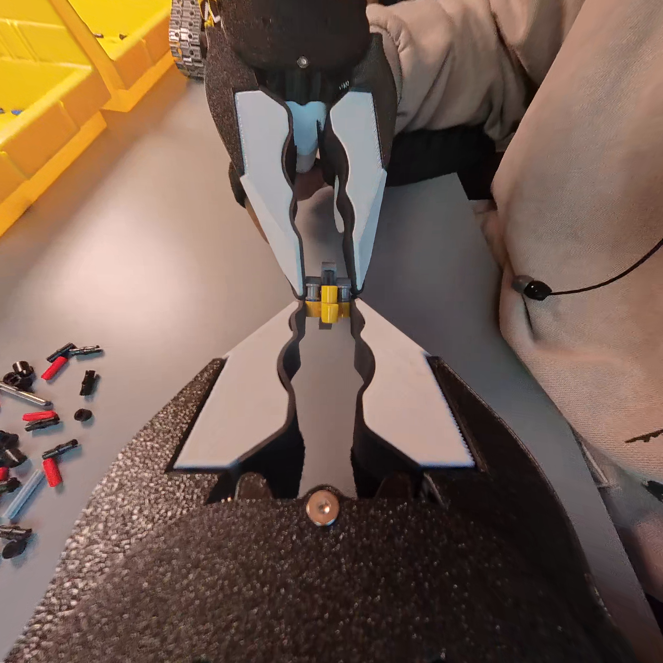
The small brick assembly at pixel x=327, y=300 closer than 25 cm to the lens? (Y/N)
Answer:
Y
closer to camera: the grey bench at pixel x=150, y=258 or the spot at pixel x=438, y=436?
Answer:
The spot at pixel x=438, y=436, by the look of it.
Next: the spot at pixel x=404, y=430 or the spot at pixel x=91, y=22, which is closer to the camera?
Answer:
The spot at pixel x=404, y=430 is nearer the lens.
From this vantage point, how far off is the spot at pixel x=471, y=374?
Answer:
The depth is 19.2 cm.
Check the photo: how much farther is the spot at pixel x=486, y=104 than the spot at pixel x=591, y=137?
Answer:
It's 10.6 cm deeper.
